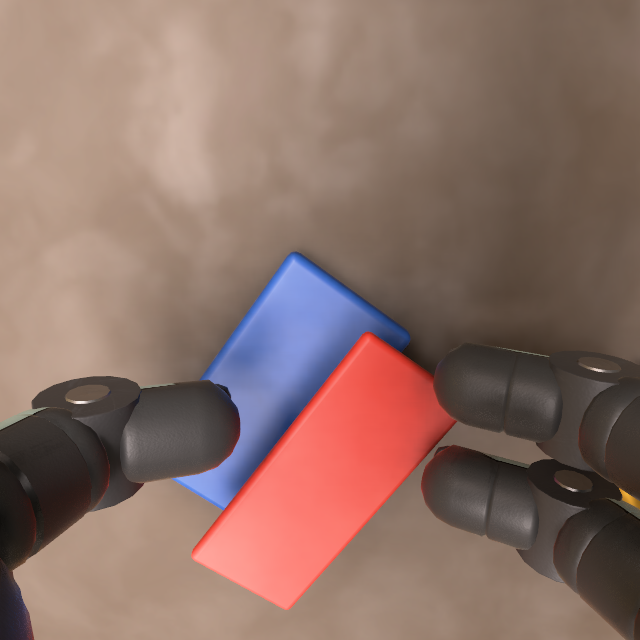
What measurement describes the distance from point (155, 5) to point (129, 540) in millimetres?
189

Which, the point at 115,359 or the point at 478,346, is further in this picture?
the point at 115,359

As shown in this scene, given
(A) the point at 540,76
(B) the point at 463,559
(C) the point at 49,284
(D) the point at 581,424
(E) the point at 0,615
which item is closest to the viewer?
(E) the point at 0,615

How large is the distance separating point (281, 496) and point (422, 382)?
0.054 m

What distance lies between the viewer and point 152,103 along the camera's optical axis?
156mm

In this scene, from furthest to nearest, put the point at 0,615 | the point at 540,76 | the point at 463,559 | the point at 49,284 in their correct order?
the point at 463,559 > the point at 49,284 > the point at 540,76 > the point at 0,615

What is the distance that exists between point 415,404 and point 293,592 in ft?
0.246

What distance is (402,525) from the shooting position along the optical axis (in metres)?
0.196

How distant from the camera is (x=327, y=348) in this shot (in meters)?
0.168

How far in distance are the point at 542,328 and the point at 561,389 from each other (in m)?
0.067

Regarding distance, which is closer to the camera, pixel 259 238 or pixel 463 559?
pixel 259 238

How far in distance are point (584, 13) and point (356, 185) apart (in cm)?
8.1

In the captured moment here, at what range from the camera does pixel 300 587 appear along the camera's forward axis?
161 millimetres

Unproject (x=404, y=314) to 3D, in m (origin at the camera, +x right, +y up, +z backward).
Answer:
(0.029, 0.002, -0.173)

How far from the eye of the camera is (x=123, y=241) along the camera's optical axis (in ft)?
0.551

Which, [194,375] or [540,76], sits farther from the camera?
[194,375]

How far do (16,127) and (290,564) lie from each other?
0.161 metres

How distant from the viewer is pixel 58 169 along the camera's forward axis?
0.531 feet

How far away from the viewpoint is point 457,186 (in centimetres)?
16.1

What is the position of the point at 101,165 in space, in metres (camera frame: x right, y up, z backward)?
(-0.070, 0.049, -0.161)

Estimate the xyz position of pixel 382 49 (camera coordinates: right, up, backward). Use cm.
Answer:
(1.9, 8.0, -15.1)

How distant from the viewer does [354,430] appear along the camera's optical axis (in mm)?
145

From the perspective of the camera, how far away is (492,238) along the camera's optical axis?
0.543 feet
